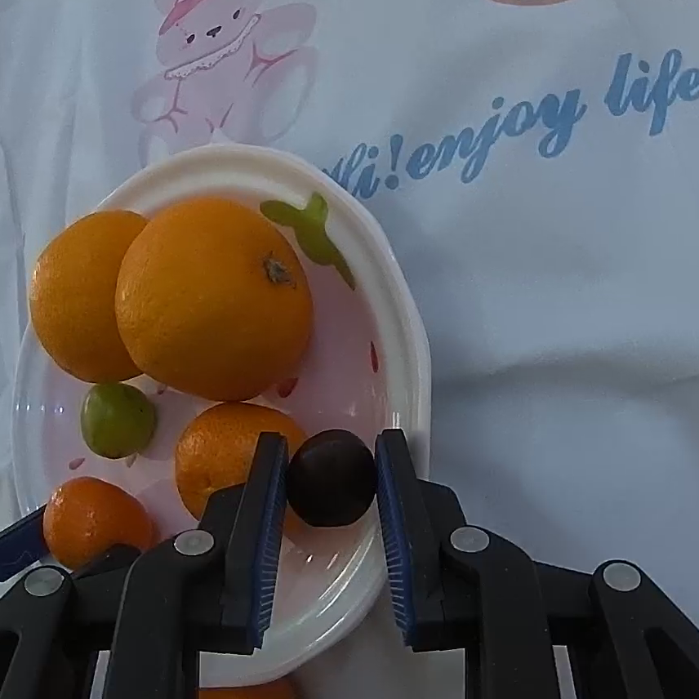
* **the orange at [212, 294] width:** 6.0 cm.
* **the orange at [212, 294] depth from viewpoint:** 13.1 cm.
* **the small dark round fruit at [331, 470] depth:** 11.2 cm.
